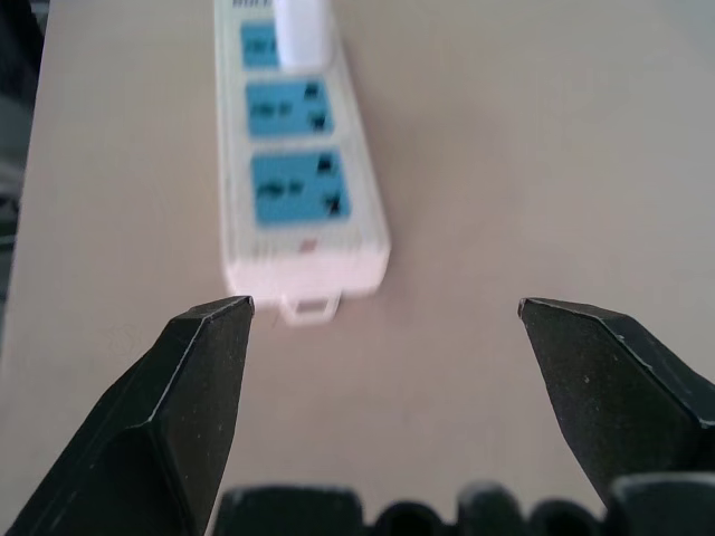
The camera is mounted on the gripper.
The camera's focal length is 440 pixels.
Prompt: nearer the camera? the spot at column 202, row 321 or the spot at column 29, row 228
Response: the spot at column 202, row 321

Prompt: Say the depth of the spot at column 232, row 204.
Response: ~15.7 centimeters

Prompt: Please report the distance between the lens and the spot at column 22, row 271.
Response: ~17.7 centimeters

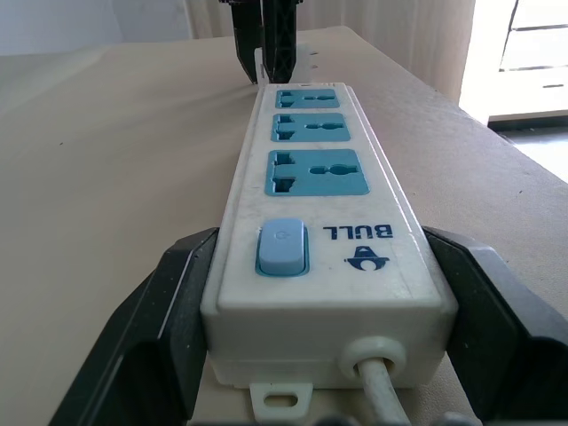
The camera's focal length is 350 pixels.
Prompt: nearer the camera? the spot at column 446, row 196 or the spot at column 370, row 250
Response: the spot at column 370, row 250

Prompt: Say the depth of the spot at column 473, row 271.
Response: ~7.0 centimeters

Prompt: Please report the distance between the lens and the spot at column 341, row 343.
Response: ~7.5 centimeters

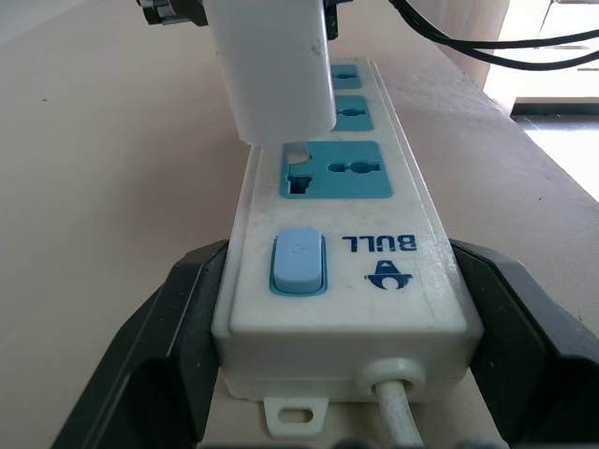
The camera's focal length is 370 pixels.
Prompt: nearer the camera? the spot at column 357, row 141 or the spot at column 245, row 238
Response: the spot at column 245, row 238

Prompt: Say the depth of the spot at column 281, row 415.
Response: ~9.2 centimeters

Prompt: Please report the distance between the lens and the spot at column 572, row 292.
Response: ~12.1 centimeters

